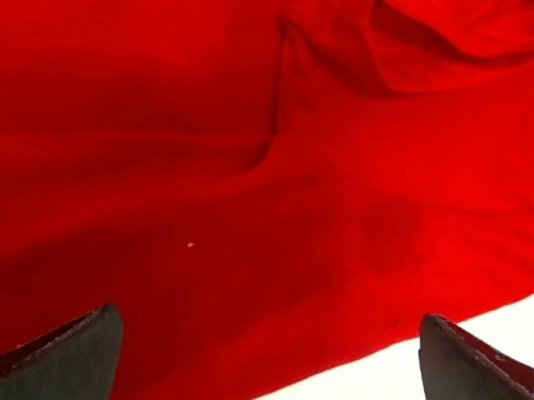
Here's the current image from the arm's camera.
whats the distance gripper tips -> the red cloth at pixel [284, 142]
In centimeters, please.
6.7
